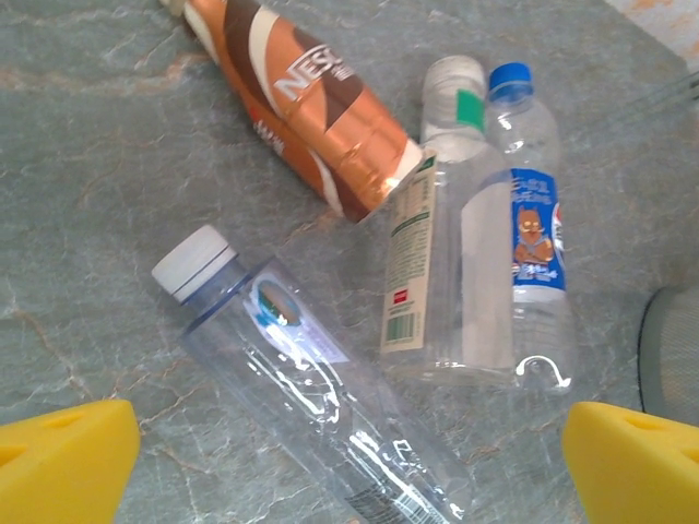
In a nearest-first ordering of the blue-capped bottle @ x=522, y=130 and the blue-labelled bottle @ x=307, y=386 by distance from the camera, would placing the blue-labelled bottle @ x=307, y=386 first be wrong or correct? Correct.
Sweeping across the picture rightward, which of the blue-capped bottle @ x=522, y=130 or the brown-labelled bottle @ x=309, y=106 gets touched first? The brown-labelled bottle.
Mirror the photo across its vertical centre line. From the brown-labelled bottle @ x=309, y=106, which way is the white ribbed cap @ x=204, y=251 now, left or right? Right.
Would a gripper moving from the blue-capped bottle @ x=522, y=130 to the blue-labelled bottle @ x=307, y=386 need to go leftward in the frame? Yes.
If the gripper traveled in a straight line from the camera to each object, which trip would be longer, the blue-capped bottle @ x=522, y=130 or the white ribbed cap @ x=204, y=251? The blue-capped bottle.
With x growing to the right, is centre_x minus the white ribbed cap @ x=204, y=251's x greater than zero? Yes.
